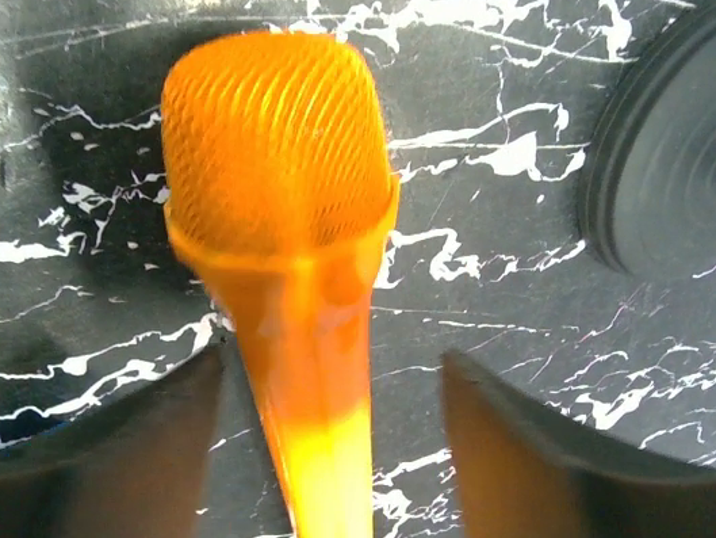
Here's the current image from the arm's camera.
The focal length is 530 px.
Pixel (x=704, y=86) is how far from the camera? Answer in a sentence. It's roughly 18.2 centimeters from the lens.
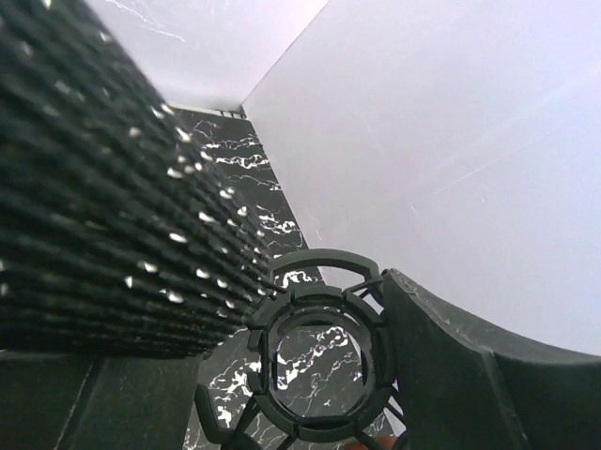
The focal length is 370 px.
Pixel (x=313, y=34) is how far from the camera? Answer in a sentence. It's roughly 72.4 centimeters from the lens.
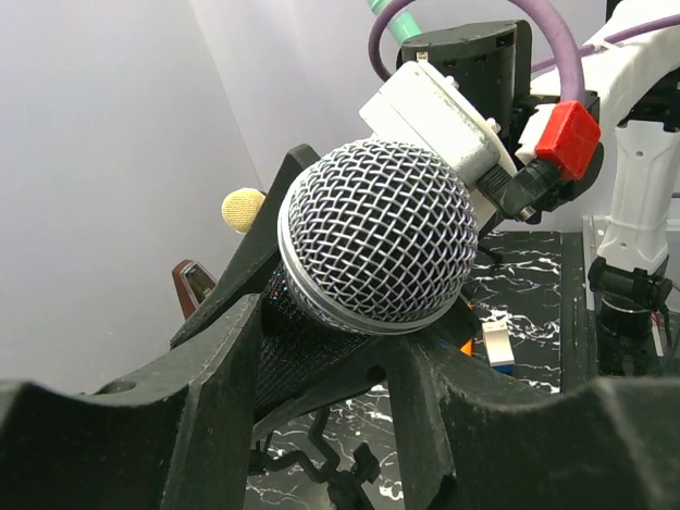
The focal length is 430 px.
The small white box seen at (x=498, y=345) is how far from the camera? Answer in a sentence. It's roughly 60.3 centimeters from the lens.
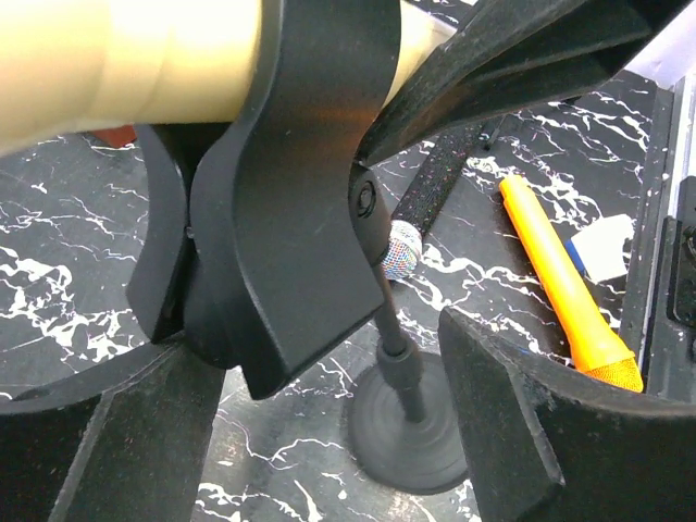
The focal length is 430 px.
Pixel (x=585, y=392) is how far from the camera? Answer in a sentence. It's roughly 7.5 centimeters from the lens.
